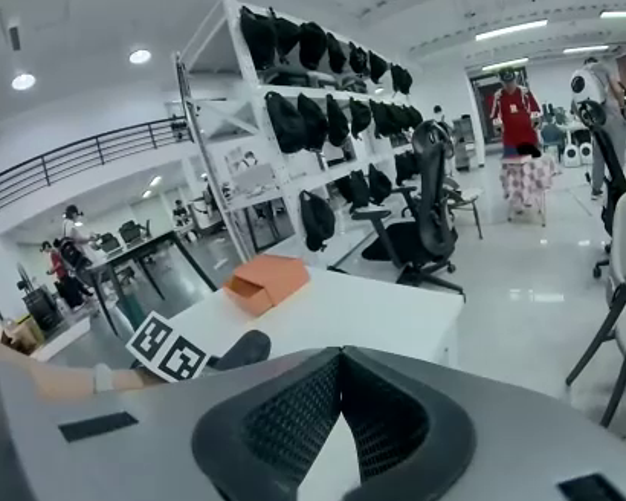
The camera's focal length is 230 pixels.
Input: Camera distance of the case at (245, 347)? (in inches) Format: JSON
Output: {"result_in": 17}
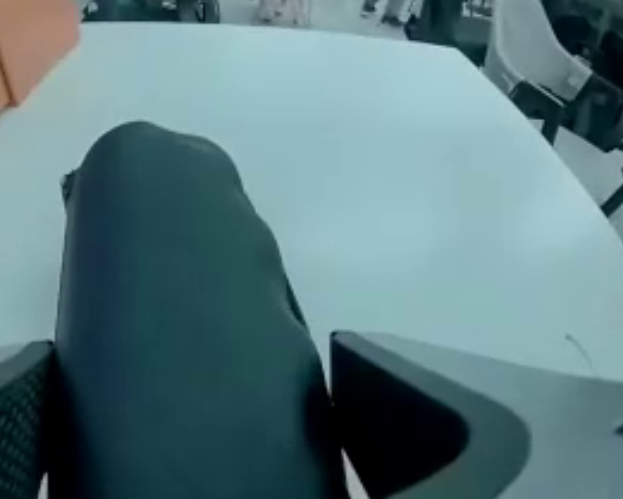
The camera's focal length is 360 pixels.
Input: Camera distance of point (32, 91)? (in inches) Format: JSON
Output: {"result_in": 8}
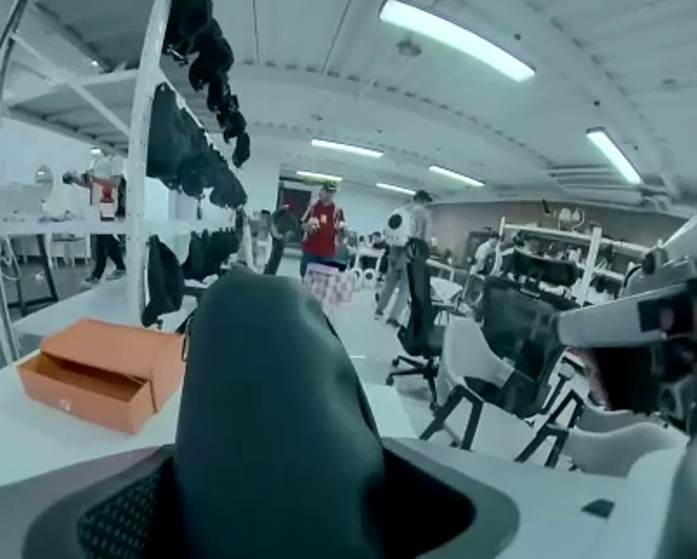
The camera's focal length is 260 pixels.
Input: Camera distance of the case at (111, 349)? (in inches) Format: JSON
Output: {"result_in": 12}
